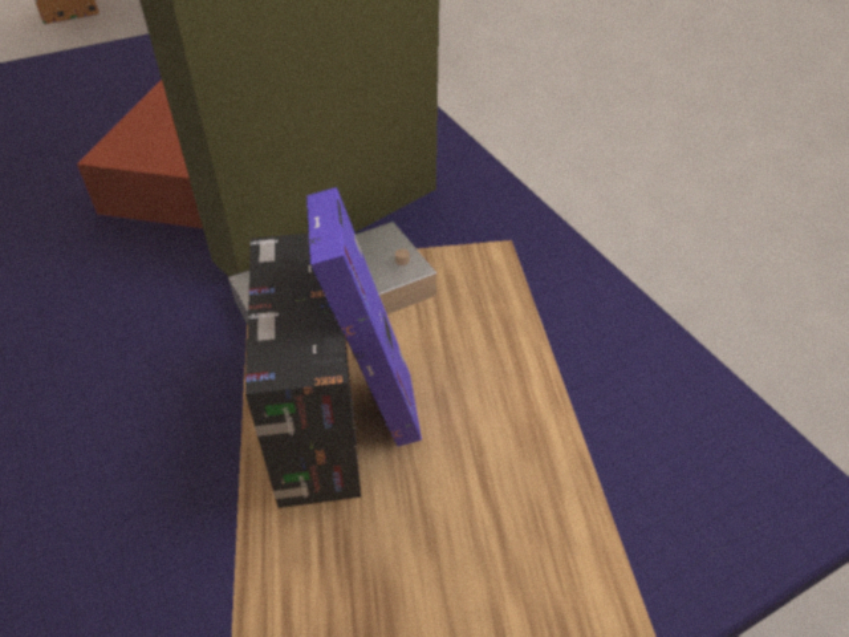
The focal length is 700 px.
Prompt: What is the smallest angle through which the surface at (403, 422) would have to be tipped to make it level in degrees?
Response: 90

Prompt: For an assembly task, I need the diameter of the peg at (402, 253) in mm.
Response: 10

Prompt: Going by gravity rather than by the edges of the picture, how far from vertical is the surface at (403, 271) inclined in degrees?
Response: 89

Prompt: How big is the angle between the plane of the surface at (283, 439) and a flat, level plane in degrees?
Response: 90

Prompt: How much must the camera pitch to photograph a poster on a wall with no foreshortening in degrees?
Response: 45

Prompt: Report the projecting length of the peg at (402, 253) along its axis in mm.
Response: 6

